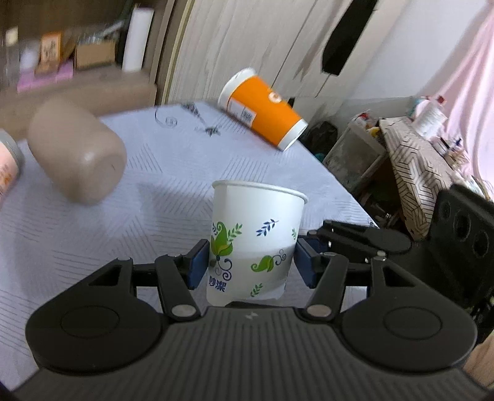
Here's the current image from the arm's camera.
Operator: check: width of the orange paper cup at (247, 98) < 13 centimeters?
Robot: Yes
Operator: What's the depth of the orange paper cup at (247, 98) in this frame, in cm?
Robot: 33.1
